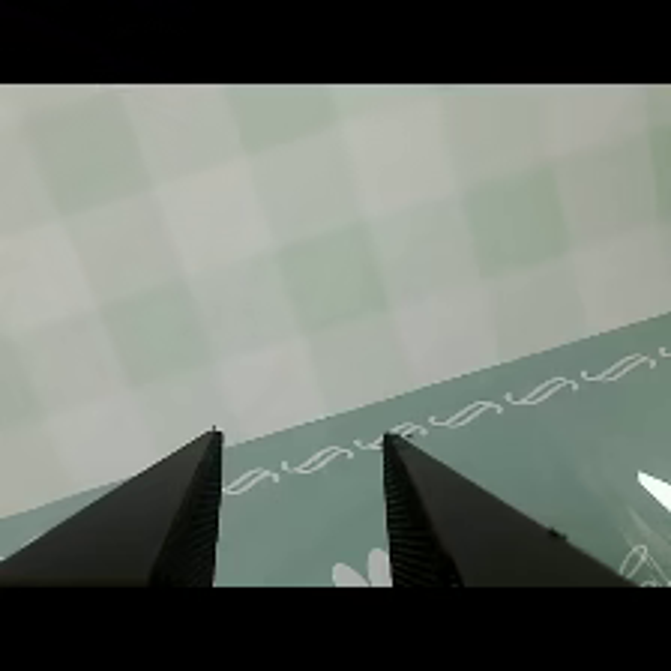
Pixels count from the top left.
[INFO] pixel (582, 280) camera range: 29.9 centimeters.
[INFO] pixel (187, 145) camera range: 27.7 centimeters.
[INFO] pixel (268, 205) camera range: 28.5 centimeters.
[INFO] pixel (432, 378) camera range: 31.0 centimeters.
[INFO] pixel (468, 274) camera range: 29.6 centimeters.
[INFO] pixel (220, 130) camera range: 27.6 centimeters.
